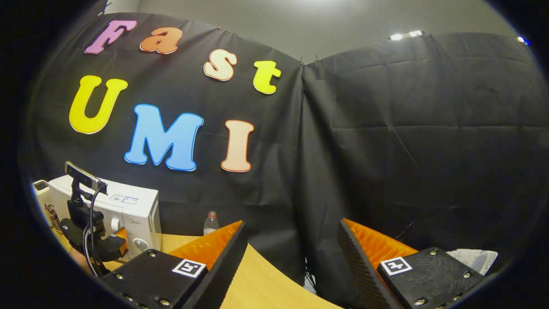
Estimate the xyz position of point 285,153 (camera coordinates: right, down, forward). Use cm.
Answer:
(6.2, -0.9, 102.8)

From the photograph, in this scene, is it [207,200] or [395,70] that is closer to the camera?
[395,70]

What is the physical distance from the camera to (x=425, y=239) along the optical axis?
44.0 centimetres

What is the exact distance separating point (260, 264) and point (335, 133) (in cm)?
76.8

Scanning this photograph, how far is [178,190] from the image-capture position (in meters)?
0.750

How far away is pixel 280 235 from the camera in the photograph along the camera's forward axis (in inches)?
38.07

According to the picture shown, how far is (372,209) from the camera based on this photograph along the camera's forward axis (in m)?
0.665

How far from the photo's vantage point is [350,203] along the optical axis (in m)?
0.773

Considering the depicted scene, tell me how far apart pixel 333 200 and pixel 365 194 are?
175 mm

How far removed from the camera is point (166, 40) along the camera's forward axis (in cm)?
63.8

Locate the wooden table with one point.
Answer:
(272, 307)

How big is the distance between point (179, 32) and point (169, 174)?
87.4 cm

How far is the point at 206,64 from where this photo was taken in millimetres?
802

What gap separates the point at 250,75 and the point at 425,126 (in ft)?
3.158

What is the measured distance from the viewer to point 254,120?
98.2cm

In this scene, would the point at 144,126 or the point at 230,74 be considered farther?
the point at 230,74

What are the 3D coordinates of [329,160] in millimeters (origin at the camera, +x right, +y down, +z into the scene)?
(279, 39, 879)

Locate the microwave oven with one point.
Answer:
[128,218]
